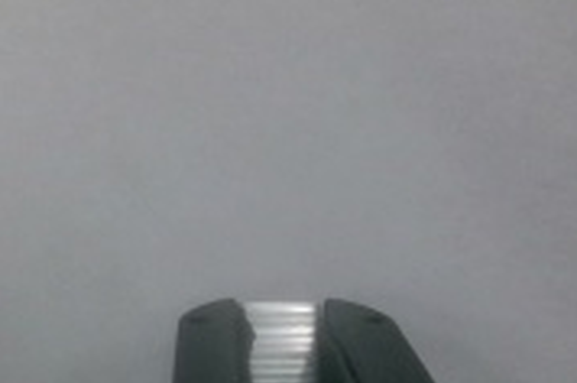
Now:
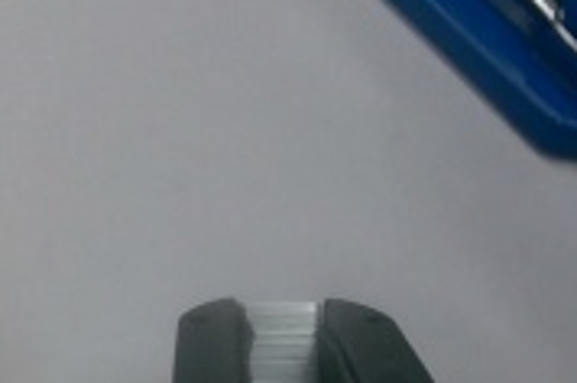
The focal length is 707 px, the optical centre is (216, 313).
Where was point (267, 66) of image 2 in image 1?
out of view
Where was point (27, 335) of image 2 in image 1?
[142, 75]
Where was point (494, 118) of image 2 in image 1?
out of view
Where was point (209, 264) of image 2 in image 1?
out of view
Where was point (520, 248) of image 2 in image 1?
out of view
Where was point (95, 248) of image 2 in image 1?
out of view
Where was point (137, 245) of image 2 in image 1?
out of view
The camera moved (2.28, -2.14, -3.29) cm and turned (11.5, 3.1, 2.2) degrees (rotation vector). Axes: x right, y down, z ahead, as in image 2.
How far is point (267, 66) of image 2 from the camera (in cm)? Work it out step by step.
Same point in image 1: out of view, so can't triangulate
Depth by eye ≈ 19.4 cm
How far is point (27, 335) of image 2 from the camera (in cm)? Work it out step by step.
Same point in image 1: (142, 75)
Lens distortion: small
Without the rotation = (142, 75) rotated by (-11.5, -3.1, -2.2) degrees = (101, 227)
Shift in y = 227 − 335 = -108 px
Pixels from centre = 227 − 313 = -86 px
Depth = (focal length × move down − pixels from centre × move ahead) / shift = (707 × (-2.14) − (-86) × (-3.29)) / (-108) = (-1512.98 − 282.94) / (-108) = -1795.92 / (-108) = 16.6 cm
